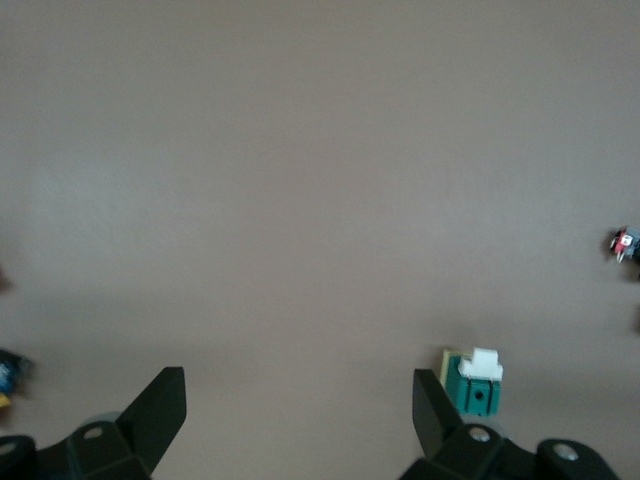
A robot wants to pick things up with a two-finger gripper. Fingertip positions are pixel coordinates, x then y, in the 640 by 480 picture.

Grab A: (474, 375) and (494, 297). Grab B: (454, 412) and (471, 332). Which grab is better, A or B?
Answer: B

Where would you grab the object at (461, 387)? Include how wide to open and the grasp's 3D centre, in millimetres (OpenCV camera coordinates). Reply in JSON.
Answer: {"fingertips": [[460, 411], [479, 337]], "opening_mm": 78, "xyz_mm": [150, 133, 395]}

